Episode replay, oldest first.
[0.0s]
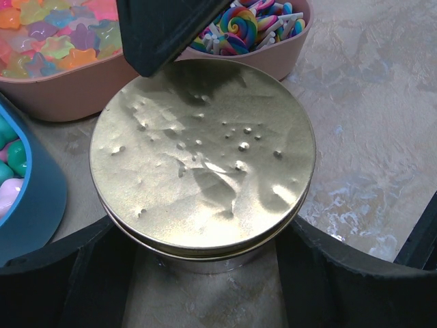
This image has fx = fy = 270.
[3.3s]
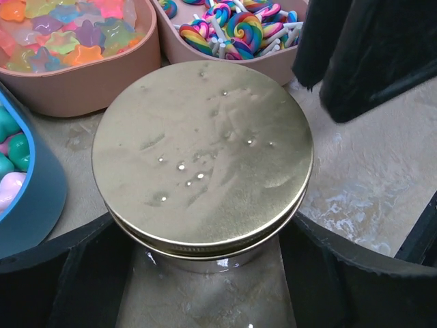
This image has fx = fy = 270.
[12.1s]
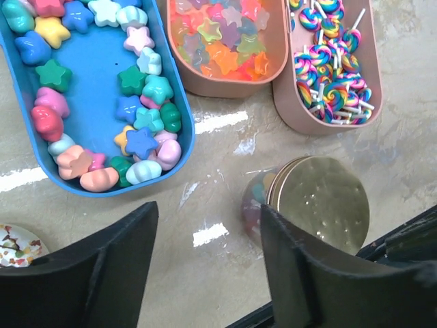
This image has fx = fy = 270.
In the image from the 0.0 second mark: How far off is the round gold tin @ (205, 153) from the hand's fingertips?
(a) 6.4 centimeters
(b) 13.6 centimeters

a

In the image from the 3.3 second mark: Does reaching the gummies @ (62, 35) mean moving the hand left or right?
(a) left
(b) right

a

